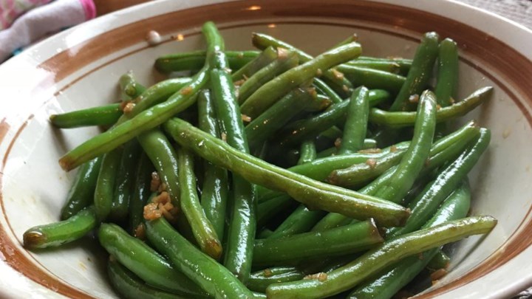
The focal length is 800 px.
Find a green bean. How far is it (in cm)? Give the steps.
Pixel: (284, 178)
Opposite edges: (165, 127), (400, 224)
Size in the image = √((400 − 165)² + (224 − 127)²) = 254 px
Physical size ≈ 8.8 cm
Distance = focal length × physical size ÷ size in the image = 800 × 8.8 ÷ 254 = 27.7 cm
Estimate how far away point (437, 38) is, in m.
0.361
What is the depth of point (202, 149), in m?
0.296
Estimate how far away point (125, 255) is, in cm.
28.1
